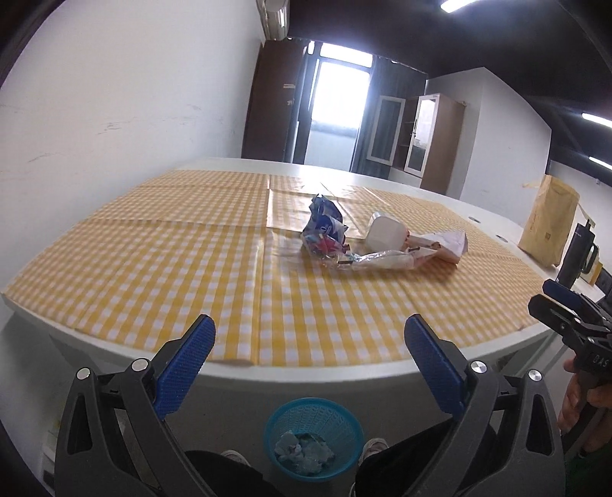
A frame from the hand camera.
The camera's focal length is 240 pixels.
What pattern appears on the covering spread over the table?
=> A checked pattern
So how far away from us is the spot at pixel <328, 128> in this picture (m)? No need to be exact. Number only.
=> 3.35
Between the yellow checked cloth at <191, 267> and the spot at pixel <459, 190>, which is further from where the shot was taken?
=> spot at pixel <459, 190>
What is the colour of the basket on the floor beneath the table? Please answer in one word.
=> Blue
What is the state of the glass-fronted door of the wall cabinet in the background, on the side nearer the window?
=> Open
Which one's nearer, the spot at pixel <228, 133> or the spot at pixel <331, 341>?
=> spot at pixel <331, 341>
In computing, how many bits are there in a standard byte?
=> Eight bits
